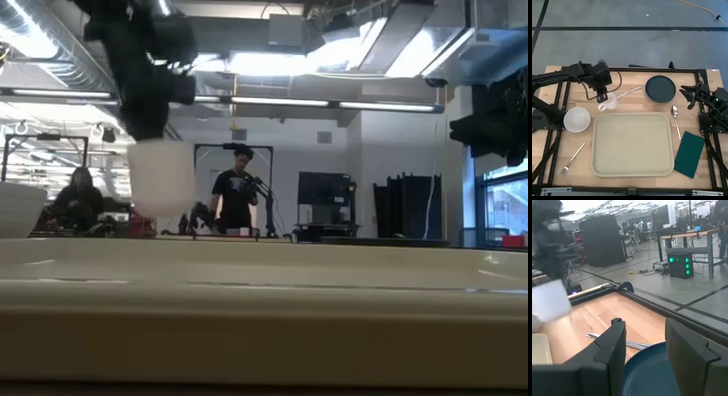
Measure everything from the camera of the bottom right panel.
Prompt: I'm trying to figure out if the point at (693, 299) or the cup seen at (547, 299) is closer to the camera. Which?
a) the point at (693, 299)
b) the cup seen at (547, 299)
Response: b)

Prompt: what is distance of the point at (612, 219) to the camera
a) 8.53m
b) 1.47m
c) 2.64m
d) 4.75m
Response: d)

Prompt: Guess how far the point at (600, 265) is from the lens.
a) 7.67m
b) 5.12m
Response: b)

